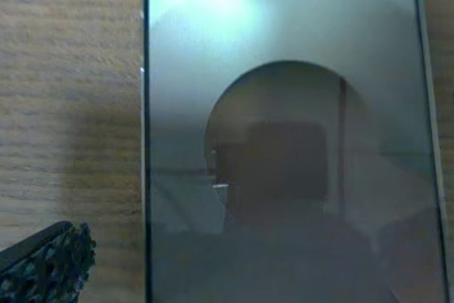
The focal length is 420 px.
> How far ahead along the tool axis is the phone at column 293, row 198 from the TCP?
Roughly 1.5 cm.
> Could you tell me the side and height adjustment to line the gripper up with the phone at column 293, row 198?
Right by 0.2 cm, up by 0.3 cm.
